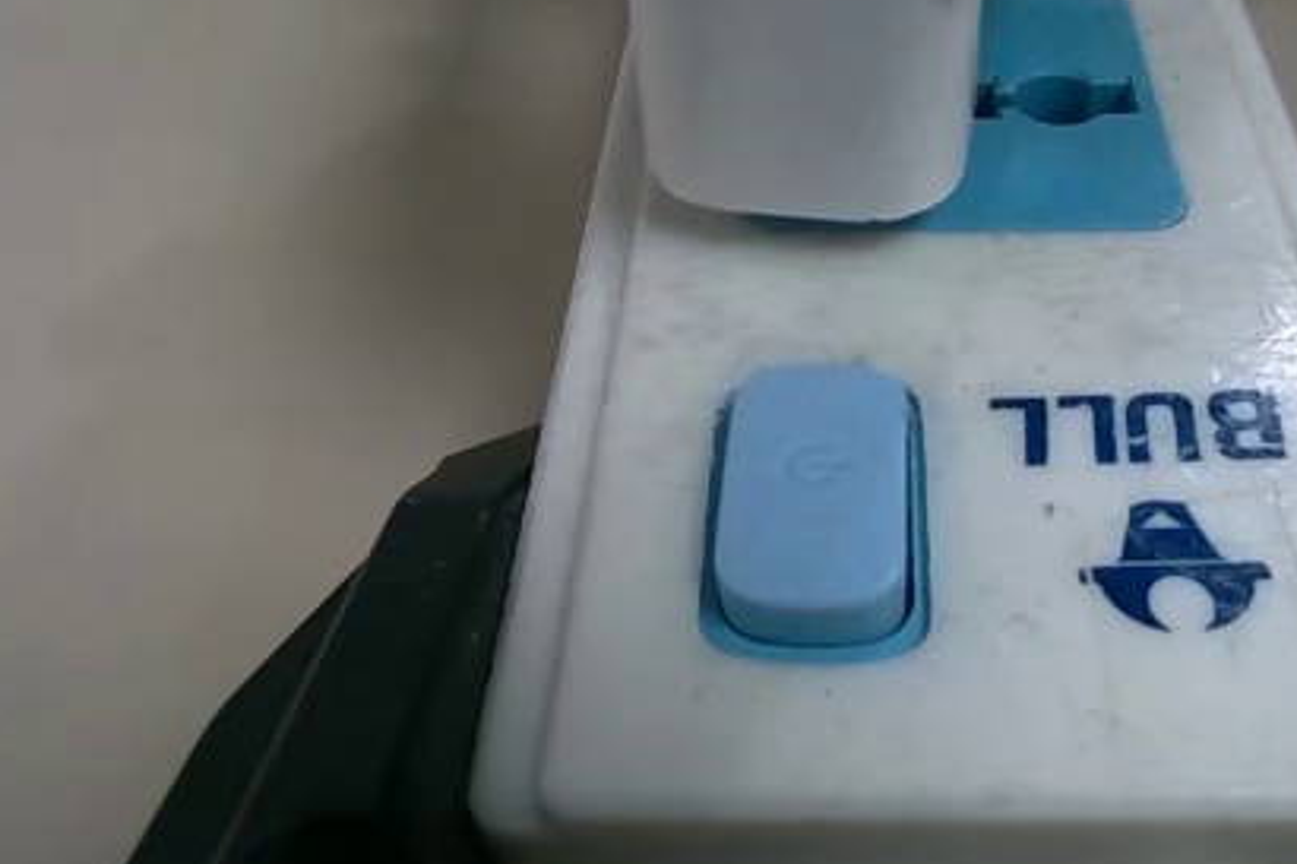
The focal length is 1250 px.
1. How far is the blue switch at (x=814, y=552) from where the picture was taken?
The distance from the camera to the blue switch at (x=814, y=552) is 2.8in.
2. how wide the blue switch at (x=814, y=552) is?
To grasp the blue switch at (x=814, y=552), the gripper must open about 0.5in.
